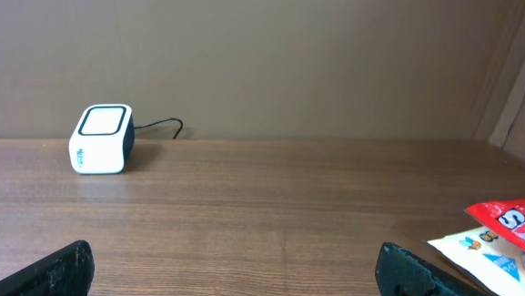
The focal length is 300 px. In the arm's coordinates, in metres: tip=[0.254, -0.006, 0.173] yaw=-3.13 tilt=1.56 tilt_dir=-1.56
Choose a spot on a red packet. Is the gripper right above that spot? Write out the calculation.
Red packet: at (503, 215)
Spot straight below the gripper: below the picture
Offset right in the picture ≈ 0.259 m
Offset up in the picture ≈ 0.160 m
Picture right, in the arm's axes = (cos(yaw), sin(yaw)) = (cos(-3.13), sin(-3.13)) = (-1.000, -0.012)
Picture up, in the arm's axes = (-sin(yaw), cos(yaw)) = (0.012, -1.000)
Move = offset right × picture right + offset up × picture up = 0.259 × (-1.000, -0.012) + 0.160 × (0.012, -1.000) = (-0.257, -0.163) m
Goal = tip + move = (0.254, -0.006) + (-0.257, -0.163) = (-0.003, -0.169) m
Distance to move = √((-0.257)² + (-0.163)²) = 0.304 m
Lined up (within 0.02 m)? 0.304 ≥ 0.02, so no
